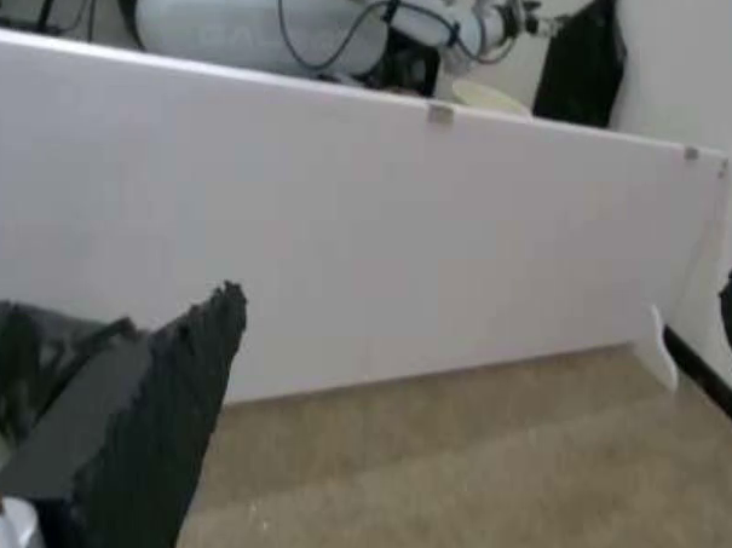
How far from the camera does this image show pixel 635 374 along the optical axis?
1.350 metres

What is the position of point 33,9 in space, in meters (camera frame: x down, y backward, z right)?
(-0.606, -1.962, -1.006)

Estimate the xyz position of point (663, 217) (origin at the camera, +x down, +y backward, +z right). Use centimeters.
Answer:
(-9.9, -127.5, 68.1)

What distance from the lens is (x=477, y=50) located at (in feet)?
4.142

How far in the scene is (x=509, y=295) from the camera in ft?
3.728

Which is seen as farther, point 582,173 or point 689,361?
point 689,361

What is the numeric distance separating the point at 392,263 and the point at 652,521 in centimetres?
59.6

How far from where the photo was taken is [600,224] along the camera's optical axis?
1.184 metres

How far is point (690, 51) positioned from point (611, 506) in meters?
0.938

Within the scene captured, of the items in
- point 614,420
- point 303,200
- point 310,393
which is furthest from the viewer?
point 614,420

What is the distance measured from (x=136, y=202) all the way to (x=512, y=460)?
2.257 ft

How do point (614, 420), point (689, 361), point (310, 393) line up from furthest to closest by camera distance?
point (689, 361)
point (614, 420)
point (310, 393)

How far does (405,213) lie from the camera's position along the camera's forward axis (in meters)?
0.954

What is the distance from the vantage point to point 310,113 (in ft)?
2.696

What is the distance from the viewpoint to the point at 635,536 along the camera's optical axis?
96.7 cm

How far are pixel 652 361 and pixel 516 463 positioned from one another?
570mm

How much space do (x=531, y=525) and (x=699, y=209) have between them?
78.4cm

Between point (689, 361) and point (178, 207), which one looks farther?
point (689, 361)

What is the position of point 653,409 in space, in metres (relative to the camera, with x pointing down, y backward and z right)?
(0.231, -1.262, 0.657)

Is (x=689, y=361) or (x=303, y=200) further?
(x=689, y=361)

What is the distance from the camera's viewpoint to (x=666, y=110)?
1488mm

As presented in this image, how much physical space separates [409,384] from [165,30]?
25.67 inches

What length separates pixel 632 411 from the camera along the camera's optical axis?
1.239m
